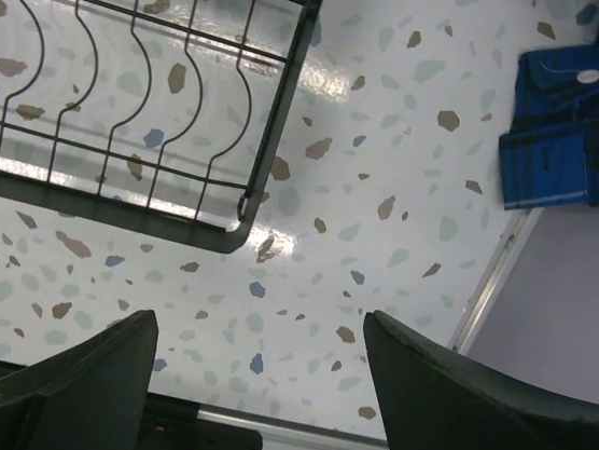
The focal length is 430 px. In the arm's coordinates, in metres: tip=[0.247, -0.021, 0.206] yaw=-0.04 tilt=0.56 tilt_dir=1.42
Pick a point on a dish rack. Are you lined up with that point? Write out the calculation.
Dish rack: pixel (128, 113)
Going straight down, the gripper lands at: (245, 218)
Gap right in the image ≈ -0.083 m
Gap up in the image ≈ 0.073 m
Image right, in the arm's axes = (cos(yaw), sin(yaw)) = (cos(-0.04), sin(-0.04)) = (0.999, -0.040)
Image up, in the arm's axes = (-sin(yaw), cos(yaw)) = (0.040, 0.999)
Move = gap right × image right + gap up × image up = -0.083 × (0.999, -0.040) + 0.073 × (0.040, 0.999) = (-0.080, 0.076) m
Goal = tip + move = (0.247, -0.021) + (-0.080, 0.076) = (0.167, 0.055) m
Distance to move = √((-0.080)² + 0.076²) = 0.110 m
Lined up (within 0.02 m)? 0.110 ≥ 0.02, so no
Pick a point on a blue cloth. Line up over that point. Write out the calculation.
Blue cloth: pixel (549, 150)
Going straight down, the gripper lands at: (245, 218)
Gap right in the image ≈ 0.228 m
Gap up in the image ≈ 0.048 m
Image right, in the arm's axes = (cos(yaw), sin(yaw)) = (cos(-0.04), sin(-0.04)) = (0.999, -0.040)
Image up, in the arm's axes = (-sin(yaw), cos(yaw)) = (0.040, 0.999)
Move = gap right × image right + gap up × image up = 0.228 × (0.999, -0.040) + 0.048 × (0.040, 0.999) = (0.230, 0.039) m
Goal = tip + move = (0.247, -0.021) + (0.230, 0.039) = (0.477, 0.018) m
Distance to move = √(0.230² + 0.039²) = 0.233 m
Lined up to begin with (within 0.02 m)? 0.233 ≥ 0.02, so no
